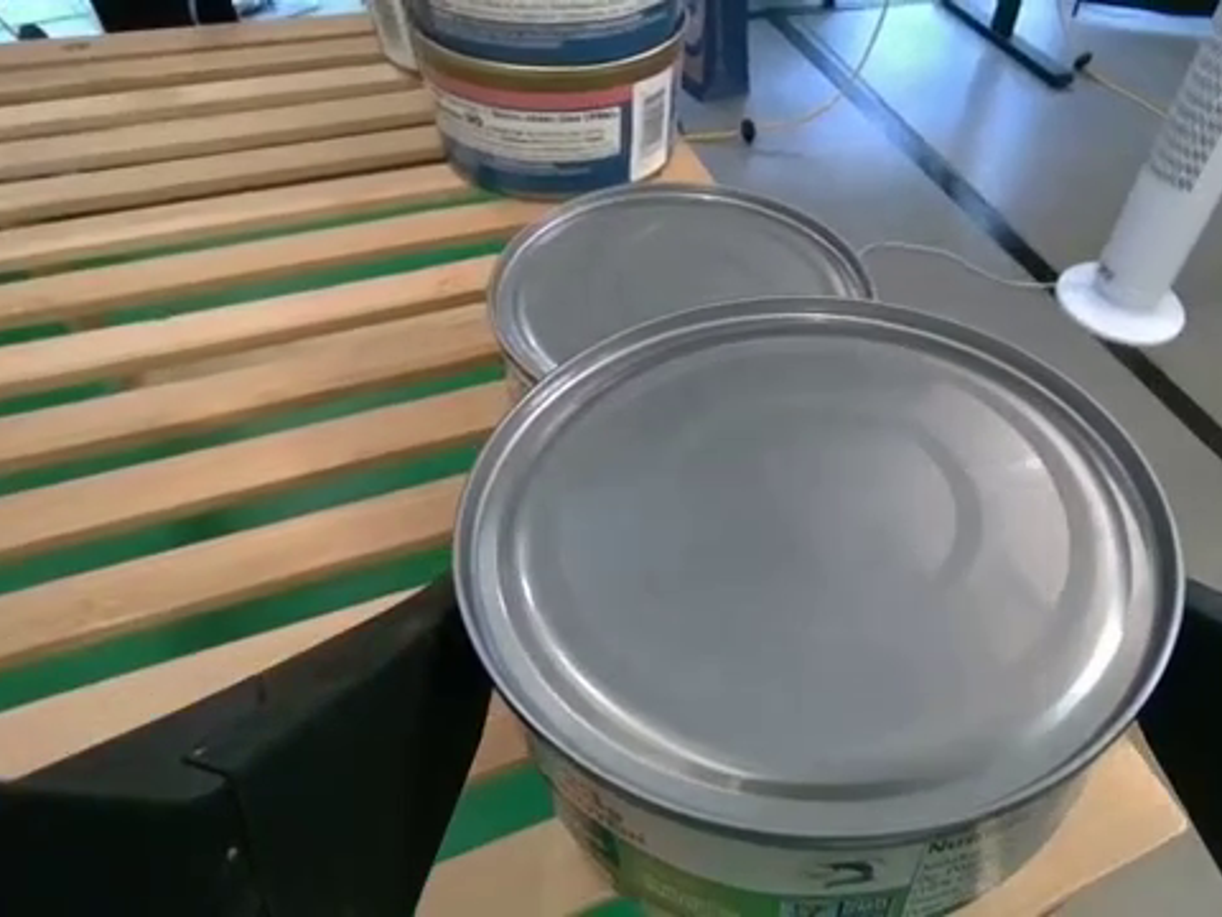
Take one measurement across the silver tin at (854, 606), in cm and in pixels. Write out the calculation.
True span ≈ 7.5 cm
Edges: (462, 606), (1182, 606)
Apparent span = 1182 − 462 = 720 px
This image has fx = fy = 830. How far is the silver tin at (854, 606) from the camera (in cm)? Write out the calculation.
Distance from the camera = focal length × true span ÷ apparent span = 830 × 7.5 ÷ 720 = 8.6 cm
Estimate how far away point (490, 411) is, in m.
0.201
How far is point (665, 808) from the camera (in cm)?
7.3
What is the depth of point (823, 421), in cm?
10.4
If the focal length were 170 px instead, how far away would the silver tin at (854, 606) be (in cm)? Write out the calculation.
Distance from the camera = focal length × true span ÷ apparent span = 170 × 7.5 ÷ 720 = 1.8 cm
